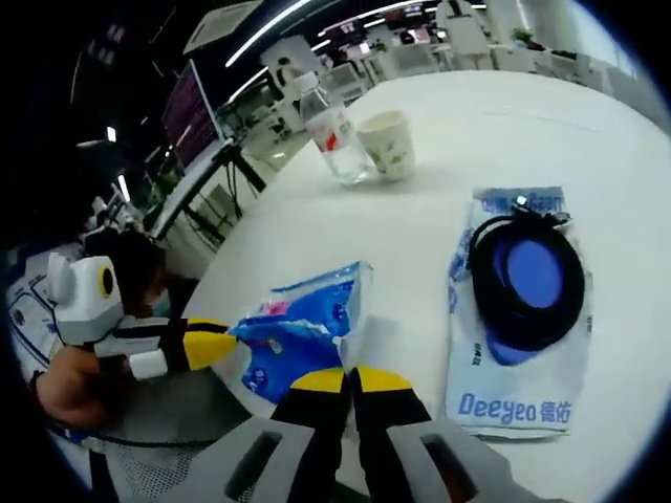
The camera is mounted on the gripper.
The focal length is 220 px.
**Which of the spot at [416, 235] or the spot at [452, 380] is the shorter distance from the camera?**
spot at [452, 380]

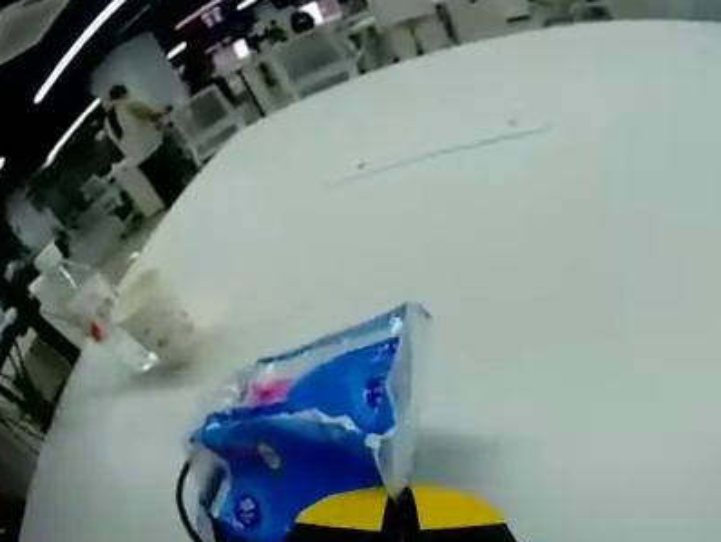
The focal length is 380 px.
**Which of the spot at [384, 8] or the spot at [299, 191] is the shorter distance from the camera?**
spot at [299, 191]

